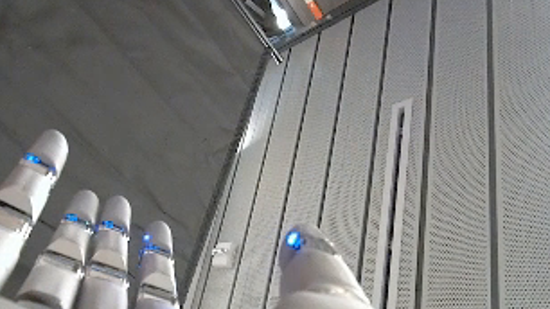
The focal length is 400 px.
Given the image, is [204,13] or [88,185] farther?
[204,13]

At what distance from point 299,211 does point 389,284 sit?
1.761ft

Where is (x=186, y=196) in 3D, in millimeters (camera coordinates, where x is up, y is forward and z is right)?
(-97, 982, -226)

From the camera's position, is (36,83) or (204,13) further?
(204,13)

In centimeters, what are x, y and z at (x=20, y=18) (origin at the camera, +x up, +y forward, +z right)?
(23.3, 68.6, -46.3)

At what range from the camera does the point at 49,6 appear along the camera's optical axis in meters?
0.740

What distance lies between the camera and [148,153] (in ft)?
2.962

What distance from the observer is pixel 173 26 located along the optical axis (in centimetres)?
101.6

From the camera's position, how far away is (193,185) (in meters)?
1.005

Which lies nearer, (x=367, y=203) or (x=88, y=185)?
(x=88, y=185)

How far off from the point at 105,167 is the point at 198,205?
11.12 inches

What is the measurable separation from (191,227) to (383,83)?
4.679 feet

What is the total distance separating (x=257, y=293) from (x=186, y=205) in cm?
97.5

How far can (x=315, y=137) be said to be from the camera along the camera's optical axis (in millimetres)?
2184

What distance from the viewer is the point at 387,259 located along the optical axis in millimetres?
1637

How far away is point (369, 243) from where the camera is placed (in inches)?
67.17

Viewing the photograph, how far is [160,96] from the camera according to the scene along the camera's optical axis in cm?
95.7

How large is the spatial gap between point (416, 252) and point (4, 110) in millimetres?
1435

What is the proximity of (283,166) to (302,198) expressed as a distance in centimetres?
24.3

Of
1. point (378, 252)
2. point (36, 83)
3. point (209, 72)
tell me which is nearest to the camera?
point (36, 83)

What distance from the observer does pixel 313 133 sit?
2206 millimetres

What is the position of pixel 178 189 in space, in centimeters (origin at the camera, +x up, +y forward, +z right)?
(-7.9, 96.4, -24.0)

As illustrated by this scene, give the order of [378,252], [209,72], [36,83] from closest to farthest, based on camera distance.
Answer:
[36,83] < [209,72] < [378,252]
